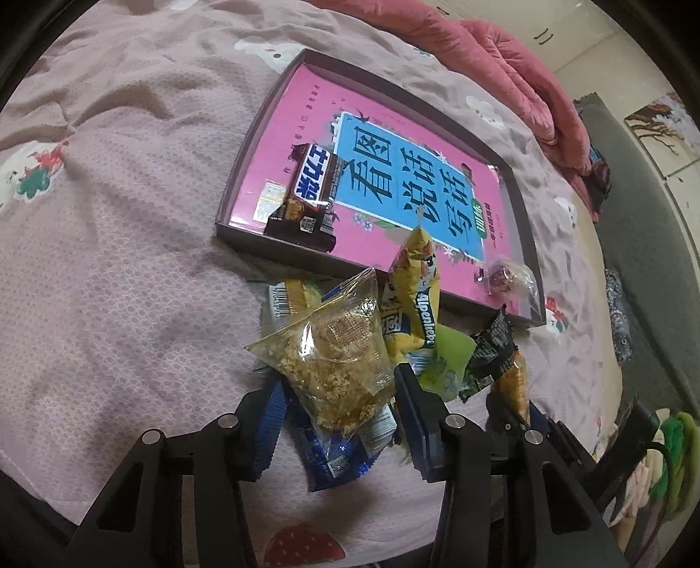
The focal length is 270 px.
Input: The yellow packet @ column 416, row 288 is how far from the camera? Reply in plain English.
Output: The yellow packet @ column 416, row 288 sits 13 cm from the camera.
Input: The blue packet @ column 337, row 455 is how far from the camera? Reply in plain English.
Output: The blue packet @ column 337, row 455 sits 12 cm from the camera.
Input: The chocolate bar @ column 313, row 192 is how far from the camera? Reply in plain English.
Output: The chocolate bar @ column 313, row 192 sits 15 cm from the camera.
